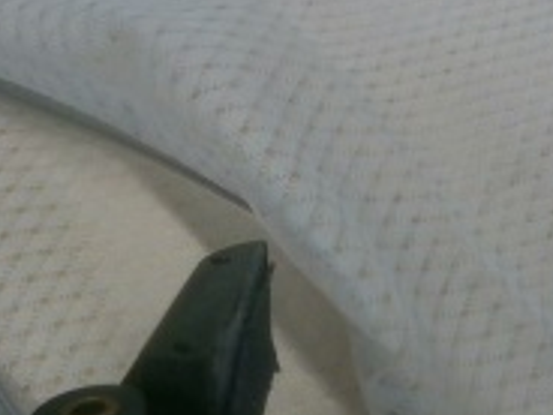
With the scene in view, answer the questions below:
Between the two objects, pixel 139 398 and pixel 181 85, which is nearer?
pixel 139 398

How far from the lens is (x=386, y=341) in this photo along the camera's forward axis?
142 millimetres

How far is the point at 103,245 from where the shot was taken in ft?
0.54

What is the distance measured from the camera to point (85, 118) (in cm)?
18.0

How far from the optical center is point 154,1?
0.19m

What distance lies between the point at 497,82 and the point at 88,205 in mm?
117

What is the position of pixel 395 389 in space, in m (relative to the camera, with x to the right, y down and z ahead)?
(0.026, 0.040, 0.140)

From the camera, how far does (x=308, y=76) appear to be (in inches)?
6.92

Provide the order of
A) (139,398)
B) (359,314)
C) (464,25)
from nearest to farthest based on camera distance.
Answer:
(139,398), (359,314), (464,25)

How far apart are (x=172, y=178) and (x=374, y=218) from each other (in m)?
0.05

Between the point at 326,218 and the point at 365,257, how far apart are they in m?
0.01

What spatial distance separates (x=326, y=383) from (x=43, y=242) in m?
0.08

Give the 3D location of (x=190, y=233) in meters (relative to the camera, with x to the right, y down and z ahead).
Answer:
(-0.021, 0.007, 0.165)

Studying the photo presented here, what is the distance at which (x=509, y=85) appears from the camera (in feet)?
0.60

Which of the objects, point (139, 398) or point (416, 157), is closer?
point (139, 398)

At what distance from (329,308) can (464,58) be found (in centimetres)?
8.7

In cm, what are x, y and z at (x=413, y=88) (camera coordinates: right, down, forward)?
(3.9, -3.4, 18.4)

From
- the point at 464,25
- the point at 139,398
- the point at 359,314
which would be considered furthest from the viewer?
the point at 464,25

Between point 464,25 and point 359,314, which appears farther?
point 464,25

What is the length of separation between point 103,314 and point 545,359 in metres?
0.10

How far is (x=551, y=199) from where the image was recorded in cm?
16.9

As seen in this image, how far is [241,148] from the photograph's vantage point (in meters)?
0.16

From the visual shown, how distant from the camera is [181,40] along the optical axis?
17.5 cm
